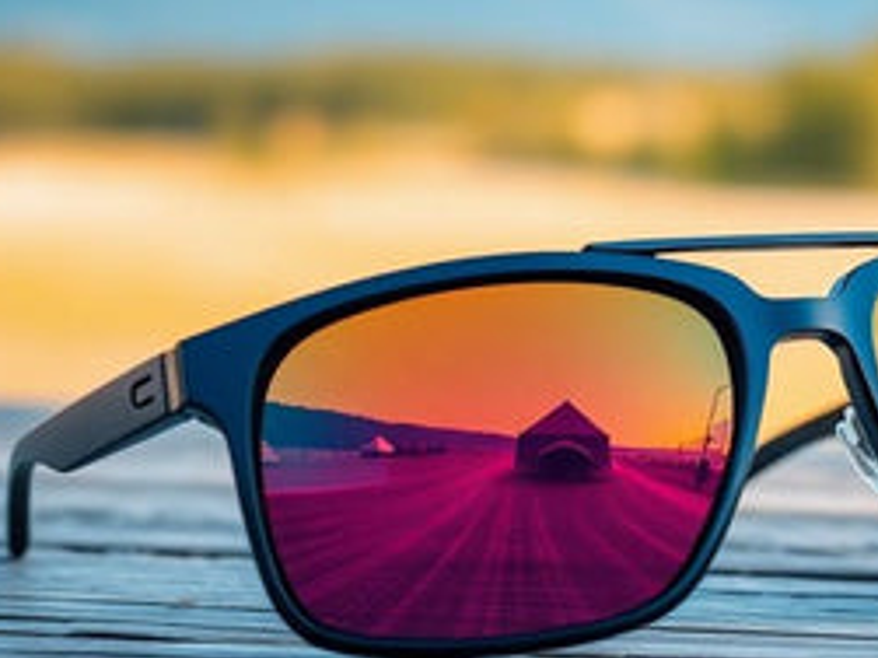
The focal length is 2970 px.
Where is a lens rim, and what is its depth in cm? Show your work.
Location: (435, 281)
Endpoints: (232, 449), (764, 379)
Size in pixels = sqrt((764 - 232)^2 + (449 - 379)^2) = 537 px
Actual size ≈ 6.5 cm
Distance from the camera = focal length * actual size / size in pixels = 2970 * 6.5 / 537 = 35.9 cm
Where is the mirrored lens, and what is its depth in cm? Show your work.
Location: (494, 460)
Endpoints: (267, 509), (732, 404)
Size in pixels = sqrt((732 - 267)^2 + (509 - 404)^2) = 477 px
Actual size ≈ 5.8 cm
Distance from the camera = focal length * actual size / size in pixels = 2970 * 5.8 / 477 = 36.1 cm
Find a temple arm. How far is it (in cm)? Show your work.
Location: (92, 432)
Endpoints: (8, 498), (176, 365)
Size in pixels = sqrt((176 - 8)^2 + (498 - 365)^2) = 214 px
Actual size ≈ 2.7 cm
Distance from the camera = focal length * actual size / size in pixels = 2970 * 2.7 / 214 = 37.5 cm
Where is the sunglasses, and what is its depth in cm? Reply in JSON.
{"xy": [648, 432], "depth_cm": 37.6}
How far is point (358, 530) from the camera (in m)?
0.36
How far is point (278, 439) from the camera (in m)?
0.36
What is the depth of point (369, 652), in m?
0.35
